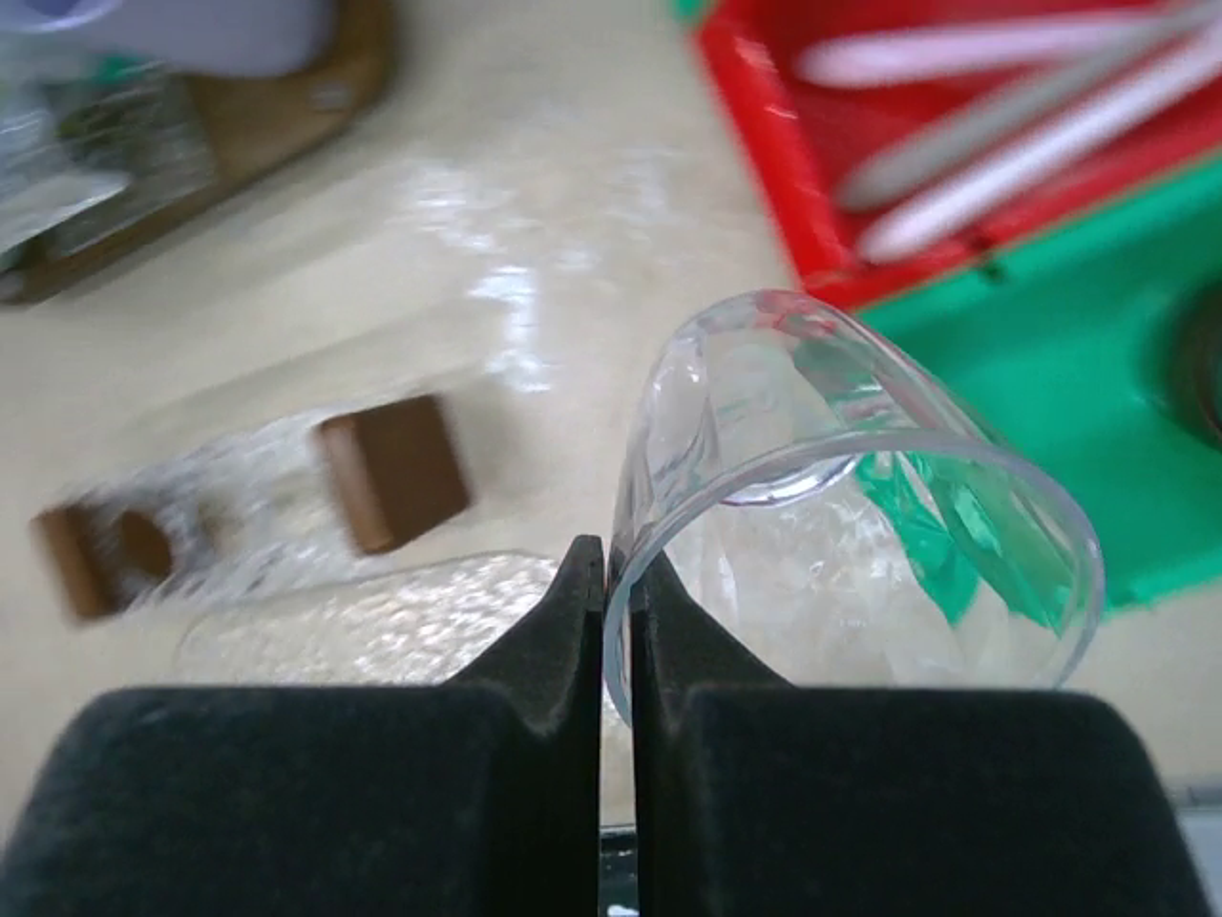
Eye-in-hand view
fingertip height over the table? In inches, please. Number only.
7.9
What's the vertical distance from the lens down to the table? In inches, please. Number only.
13.3
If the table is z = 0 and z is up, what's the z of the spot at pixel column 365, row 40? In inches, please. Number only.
1.1
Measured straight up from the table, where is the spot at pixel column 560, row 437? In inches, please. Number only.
0.0
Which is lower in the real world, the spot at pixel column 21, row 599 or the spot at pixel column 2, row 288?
spot at pixel column 21, row 599
